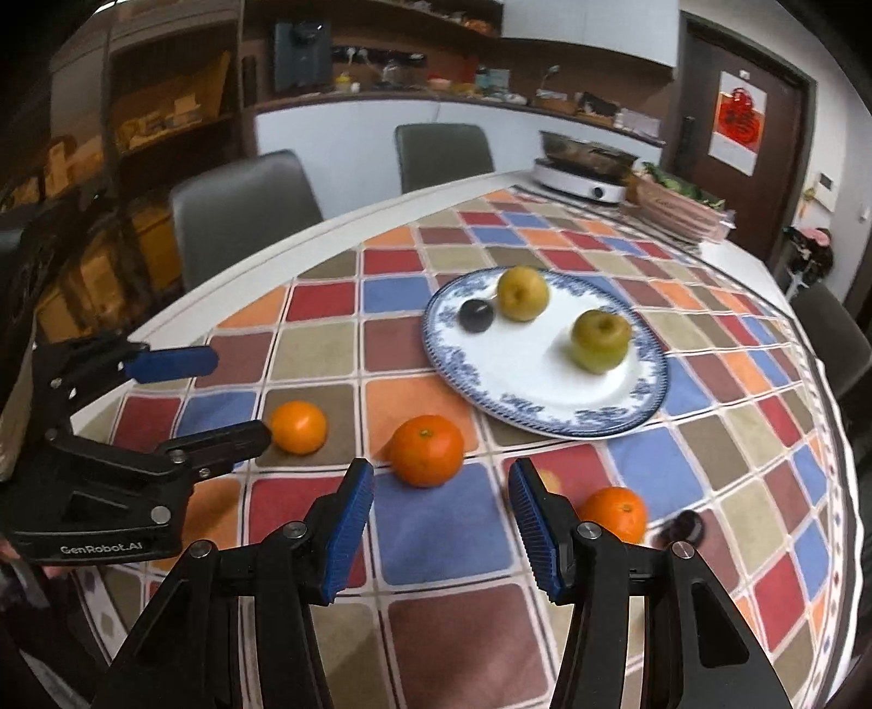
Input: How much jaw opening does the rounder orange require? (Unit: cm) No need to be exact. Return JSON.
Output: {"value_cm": 4}
